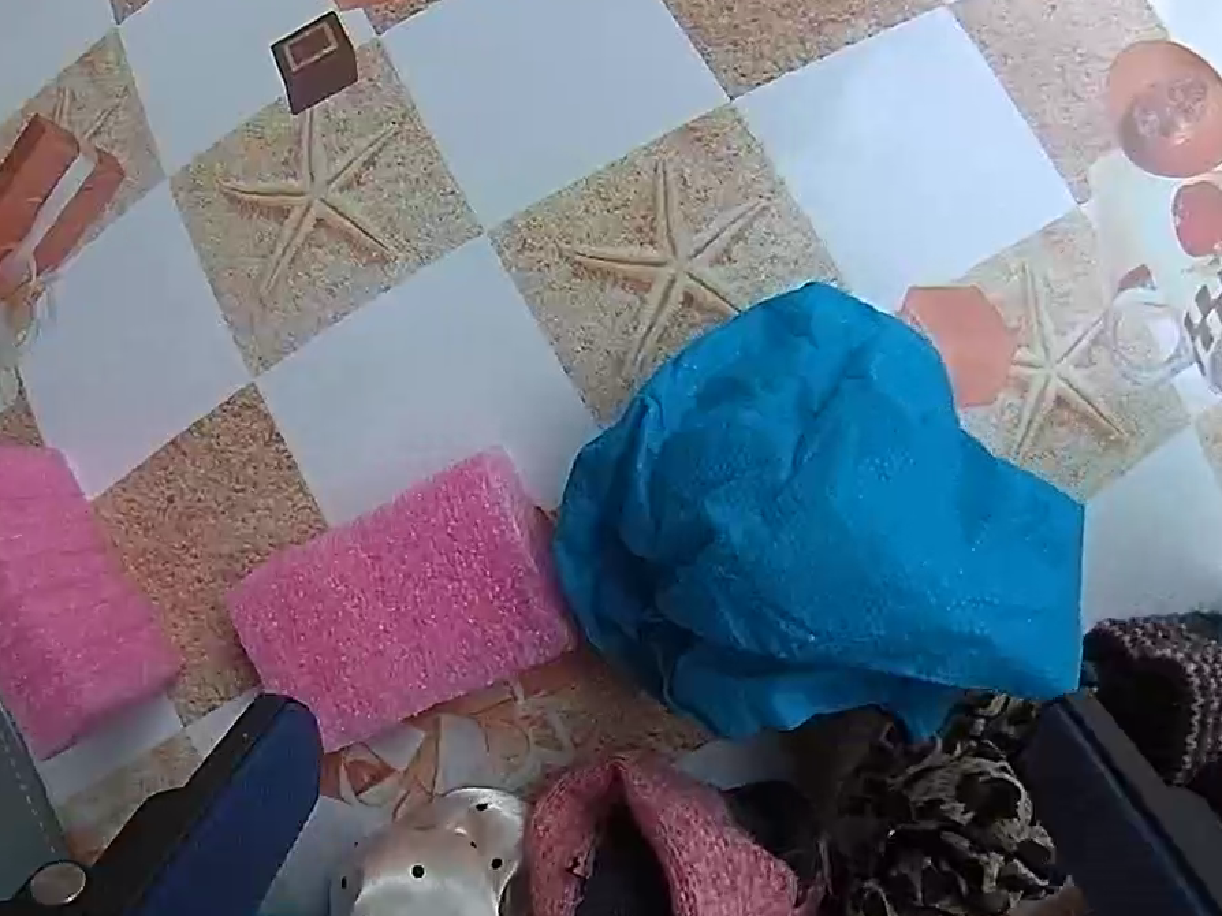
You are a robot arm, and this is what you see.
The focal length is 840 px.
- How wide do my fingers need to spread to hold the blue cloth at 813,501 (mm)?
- Looks like 77 mm.
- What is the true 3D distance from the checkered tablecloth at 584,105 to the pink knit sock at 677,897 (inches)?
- About 6.6 in apart.
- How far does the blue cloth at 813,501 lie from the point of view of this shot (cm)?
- Around 12.3 cm.
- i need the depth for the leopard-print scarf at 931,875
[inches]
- I'd estimate 5.2 in.
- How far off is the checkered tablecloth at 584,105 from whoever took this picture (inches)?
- Depth: 7.3 in.
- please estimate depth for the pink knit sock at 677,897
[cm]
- The depth is 12.5 cm.
